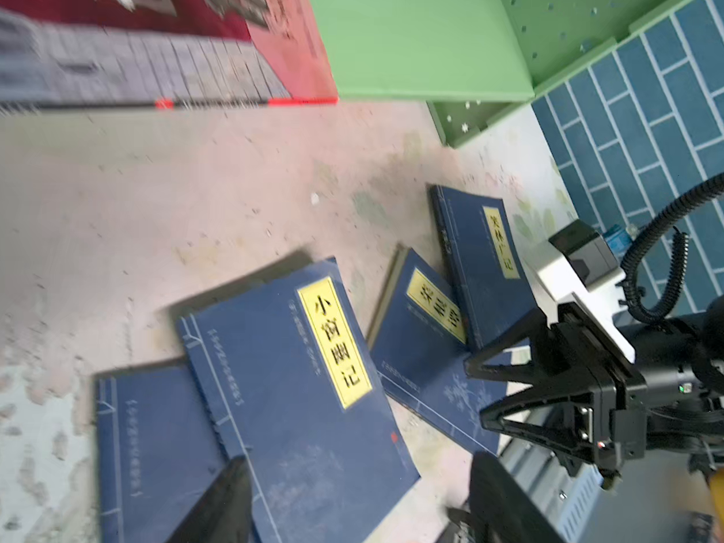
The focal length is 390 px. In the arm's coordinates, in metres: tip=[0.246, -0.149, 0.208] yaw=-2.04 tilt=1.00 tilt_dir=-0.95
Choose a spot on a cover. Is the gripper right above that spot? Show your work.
Cover: pixel (160, 458)
Going straight down, the gripper lands at: (171, 440)
Error right in the image ≈ -0.004 m
Error up in the image ≈ -0.009 m
Image right, in the arm's axes = (cos(yaw), sin(yaw)) = (cos(-2.04), sin(-2.04)) = (-0.452, -0.892)
Image up, in the arm's axes = (-sin(yaw), cos(yaw)) = (0.892, -0.452)
Move = error right * image right + error up * image up = -0.004 * (-0.452, -0.892) + (-0.009) * (0.892, -0.452) = (-0.006, 0.008) m
New position = tip + move = (0.246, -0.149) + (-0.006, 0.008) = (0.240, -0.141) m
Distance to move = sqrt((-0.006)^2 + 0.008^2) = 0.010 m
Lined up (within 0.02 m)? 0.010 < 0.02, so yes
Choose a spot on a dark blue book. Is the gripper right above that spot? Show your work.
Dark blue book: pixel (276, 348)
Going straight down, the gripper lands at: (171, 440)
Error right in the image ≈ 0.059 m
Error up in the image ≈ 0.054 m
Image right, in the arm's axes = (cos(yaw), sin(yaw)) = (cos(-2.04), sin(-2.04)) = (-0.452, -0.892)
Image up, in the arm's axes = (-sin(yaw), cos(yaw)) = (0.892, -0.452)
Move = error right * image right + error up * image up = 0.059 * (-0.452, -0.892) + 0.054 * (0.892, -0.452) = (0.022, -0.077) m
New position = tip + move = (0.246, -0.149) + (0.022, -0.077) = (0.268, -0.226) m
Distance to move = sqrt(0.022^2 + (-0.077)^2) = 0.080 m
Lined up (within 0.02 m)? 0.080 >= 0.02, so no
